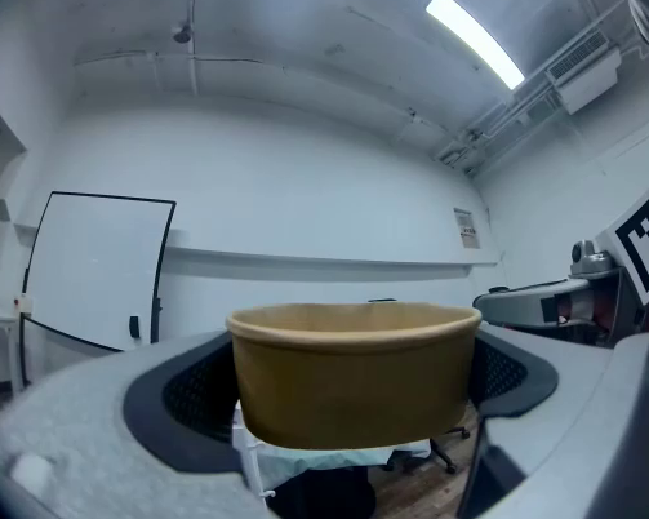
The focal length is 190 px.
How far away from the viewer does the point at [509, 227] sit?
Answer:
From the look of it, the point at [509, 227] is 212 centimeters from the camera.
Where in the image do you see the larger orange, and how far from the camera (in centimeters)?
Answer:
This image doesn't seem to have a larger orange in it.
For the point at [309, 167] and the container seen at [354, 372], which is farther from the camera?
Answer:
Of the two, the point at [309, 167] and the container seen at [354, 372], the farther is the point at [309, 167].
